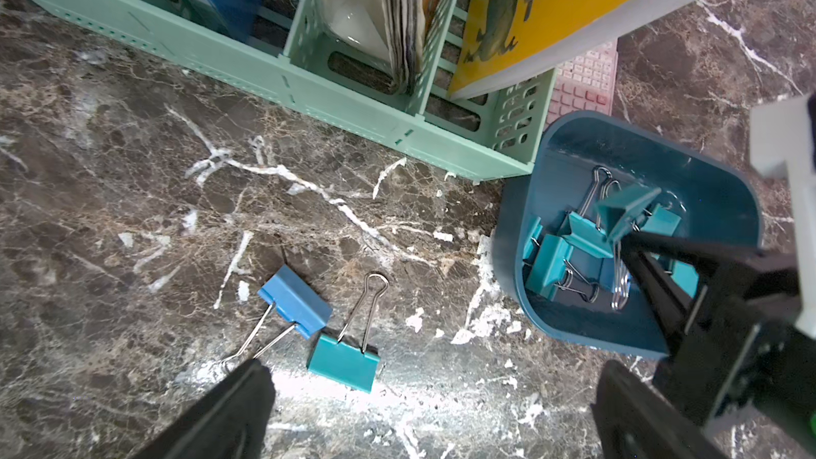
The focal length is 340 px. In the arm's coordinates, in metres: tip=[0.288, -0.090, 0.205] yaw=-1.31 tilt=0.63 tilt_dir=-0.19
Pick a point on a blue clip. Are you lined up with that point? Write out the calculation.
Blue clip: at (295, 302)
Going straight down, the gripper lands at: (358, 271)
Offset right in the image: about -0.047 m
Offset up in the image: about -0.016 m
Image right, in the arm's axes = (cos(yaw), sin(yaw)) = (cos(-1.31), sin(-1.31)) = (0.258, -0.966)
Image up, in the arm's axes = (-sin(yaw), cos(yaw)) = (0.966, 0.258)
Move = offset right * image right + offset up * image up = -0.047 * (0.258, -0.966) + (-0.016) * (0.966, 0.258) = (-0.028, 0.041) m
Target = tip + move = (0.288, -0.090) + (-0.028, 0.041) = (0.260, -0.049) m
Length of the move = sqrt((-0.028)^2 + 0.041^2) = 0.050 m
Lined up (within 0.02 m)? 0.050 >= 0.02, so no
